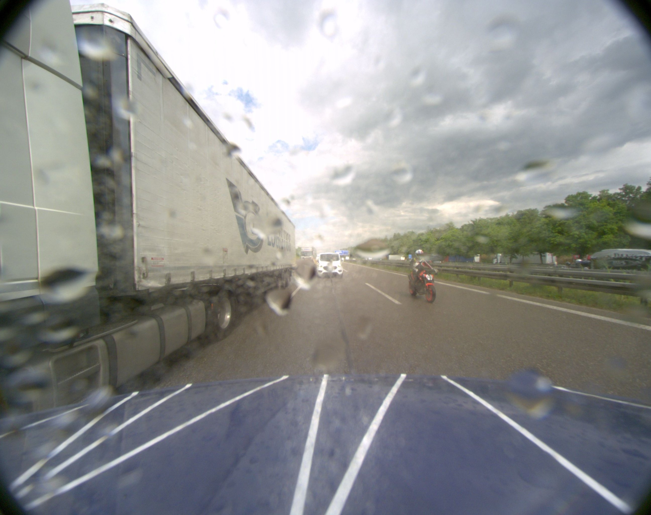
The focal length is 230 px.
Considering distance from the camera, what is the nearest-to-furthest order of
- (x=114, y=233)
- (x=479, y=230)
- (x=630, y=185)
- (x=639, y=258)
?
(x=114, y=233) < (x=639, y=258) < (x=479, y=230) < (x=630, y=185)

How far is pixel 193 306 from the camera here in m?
3.99

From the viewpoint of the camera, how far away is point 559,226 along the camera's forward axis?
34.5 metres

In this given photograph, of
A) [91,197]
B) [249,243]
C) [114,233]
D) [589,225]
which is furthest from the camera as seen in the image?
[589,225]

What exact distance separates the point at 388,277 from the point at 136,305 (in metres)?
15.8

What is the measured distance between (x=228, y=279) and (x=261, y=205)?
3.34 meters

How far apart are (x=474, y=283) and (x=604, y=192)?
101m

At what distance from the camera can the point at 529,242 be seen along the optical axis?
4334 cm

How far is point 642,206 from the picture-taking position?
185ft

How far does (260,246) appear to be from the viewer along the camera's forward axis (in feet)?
23.4

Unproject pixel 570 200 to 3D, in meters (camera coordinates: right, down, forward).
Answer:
(39.16, -9.55, 36.76)

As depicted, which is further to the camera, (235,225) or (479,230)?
(479,230)

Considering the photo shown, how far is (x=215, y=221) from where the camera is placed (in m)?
4.22

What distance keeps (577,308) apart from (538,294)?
1608 mm

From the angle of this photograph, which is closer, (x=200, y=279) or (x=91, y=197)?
(x=91, y=197)

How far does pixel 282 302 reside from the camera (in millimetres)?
8691

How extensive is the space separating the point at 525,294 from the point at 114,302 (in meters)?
11.1

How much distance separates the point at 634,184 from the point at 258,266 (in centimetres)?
10860

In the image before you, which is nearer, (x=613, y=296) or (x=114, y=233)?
(x=114, y=233)

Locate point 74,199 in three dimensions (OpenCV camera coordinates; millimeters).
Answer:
(-2009, -485, 1822)

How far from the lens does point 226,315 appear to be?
15.6ft

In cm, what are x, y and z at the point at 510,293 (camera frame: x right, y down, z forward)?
(719, 130, 897)

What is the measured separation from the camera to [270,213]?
8603 millimetres
